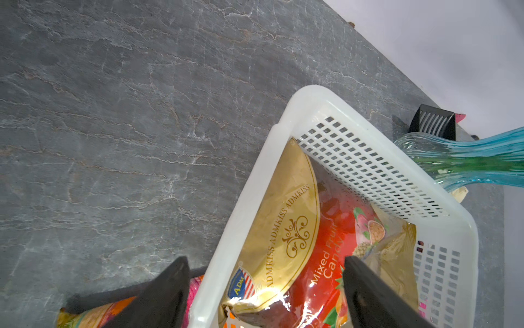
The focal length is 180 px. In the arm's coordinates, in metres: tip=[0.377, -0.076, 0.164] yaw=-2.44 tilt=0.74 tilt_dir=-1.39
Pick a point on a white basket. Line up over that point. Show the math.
White basket: at (335, 135)
Going straight down, the gripper lands at: (239, 244)
Offset right in the picture ~ 0.129 m
Offset up in the picture ~ 0.100 m
Picture right, in the arm's axes = (cos(yaw), sin(yaw)) = (cos(-2.44), sin(-2.44)) = (-0.764, -0.645)
Picture up, in the arm's axes = (-sin(yaw), cos(yaw)) = (0.645, -0.764)
Move = offset right * picture right + offset up * picture up = 0.129 * (-0.764, -0.645) + 0.100 * (0.645, -0.764) = (-0.034, -0.160) m
New position = tip + move = (0.377, -0.076) + (-0.034, -0.160) = (0.343, -0.236) m
Distance to move = sqrt((-0.034)**2 + (-0.160)**2) = 0.164 m
Lined up before the move (within 0.02 m)? 0.164 >= 0.02, so no
